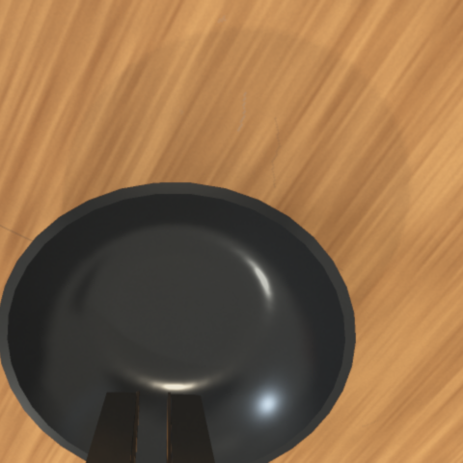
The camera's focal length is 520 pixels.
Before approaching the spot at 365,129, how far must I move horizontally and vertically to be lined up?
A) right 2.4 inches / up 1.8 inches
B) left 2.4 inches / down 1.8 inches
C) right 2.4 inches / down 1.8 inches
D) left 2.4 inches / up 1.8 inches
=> A
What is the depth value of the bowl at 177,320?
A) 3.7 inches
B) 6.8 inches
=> B
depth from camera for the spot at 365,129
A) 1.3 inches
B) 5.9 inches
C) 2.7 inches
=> B
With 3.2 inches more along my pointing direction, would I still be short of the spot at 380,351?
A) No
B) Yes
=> A
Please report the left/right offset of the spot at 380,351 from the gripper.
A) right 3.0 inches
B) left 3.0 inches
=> A
